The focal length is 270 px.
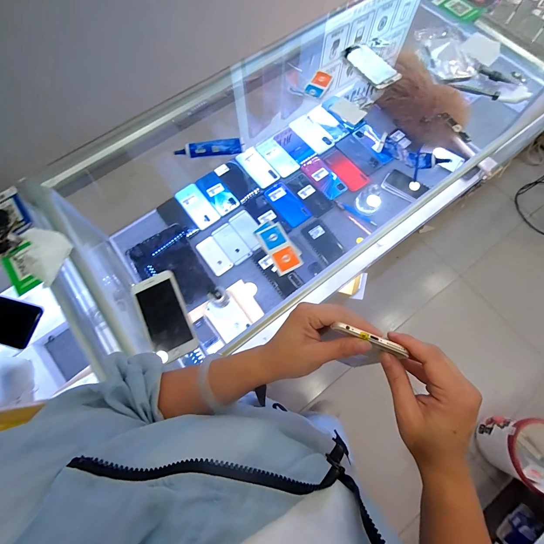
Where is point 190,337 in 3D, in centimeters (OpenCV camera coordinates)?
(-13.8, 11.0, 46.2)

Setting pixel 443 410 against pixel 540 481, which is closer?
pixel 443 410

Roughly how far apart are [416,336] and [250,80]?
5.760 feet

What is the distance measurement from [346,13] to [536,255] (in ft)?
5.961

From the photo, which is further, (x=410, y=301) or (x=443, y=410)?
(x=410, y=301)

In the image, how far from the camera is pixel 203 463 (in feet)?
0.589

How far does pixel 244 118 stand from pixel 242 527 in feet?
6.761

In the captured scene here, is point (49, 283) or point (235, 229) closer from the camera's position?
point (49, 283)

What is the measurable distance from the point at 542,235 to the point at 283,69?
177.3 cm

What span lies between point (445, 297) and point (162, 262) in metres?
1.364

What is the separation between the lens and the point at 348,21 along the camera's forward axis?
5.860 feet

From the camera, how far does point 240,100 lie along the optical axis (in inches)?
68.13

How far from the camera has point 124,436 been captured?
0.213 meters

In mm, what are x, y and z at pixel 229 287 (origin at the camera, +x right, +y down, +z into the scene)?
(-119, 44, 766)

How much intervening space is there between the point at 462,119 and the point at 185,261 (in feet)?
3.083

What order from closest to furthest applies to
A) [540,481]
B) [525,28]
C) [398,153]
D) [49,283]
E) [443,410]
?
[443,410]
[49,283]
[398,153]
[525,28]
[540,481]

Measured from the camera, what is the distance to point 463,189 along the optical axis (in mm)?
869

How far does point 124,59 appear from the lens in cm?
107.5

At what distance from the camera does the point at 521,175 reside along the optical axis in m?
1.557

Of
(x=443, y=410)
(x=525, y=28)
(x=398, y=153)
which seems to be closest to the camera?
(x=443, y=410)

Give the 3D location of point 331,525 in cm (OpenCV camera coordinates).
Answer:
(4.3, 18.5, 20.0)

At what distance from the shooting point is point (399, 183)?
2.802ft

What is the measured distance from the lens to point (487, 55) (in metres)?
0.671
